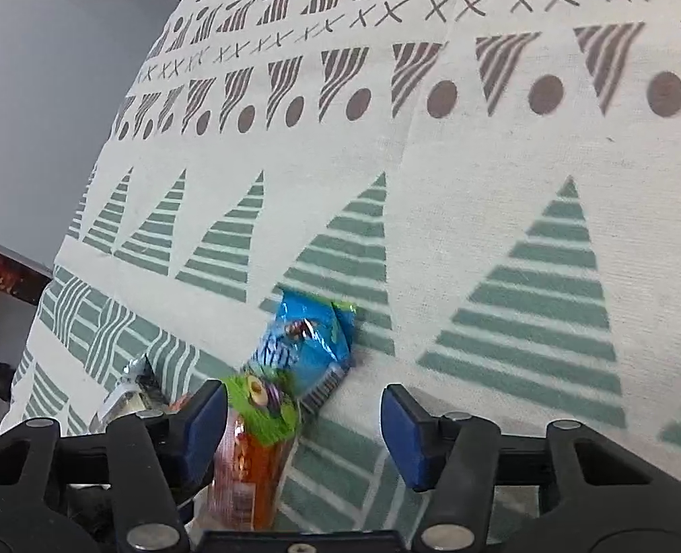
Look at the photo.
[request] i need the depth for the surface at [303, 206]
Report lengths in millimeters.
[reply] 224 mm
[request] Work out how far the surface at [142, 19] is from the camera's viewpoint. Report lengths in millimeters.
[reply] 1277 mm
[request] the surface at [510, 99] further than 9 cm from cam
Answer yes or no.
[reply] yes
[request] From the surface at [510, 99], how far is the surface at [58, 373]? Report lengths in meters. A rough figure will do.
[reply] 0.35 m
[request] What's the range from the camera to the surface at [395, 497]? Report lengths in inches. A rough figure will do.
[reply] 6 in
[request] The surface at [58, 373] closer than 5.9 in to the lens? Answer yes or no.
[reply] no
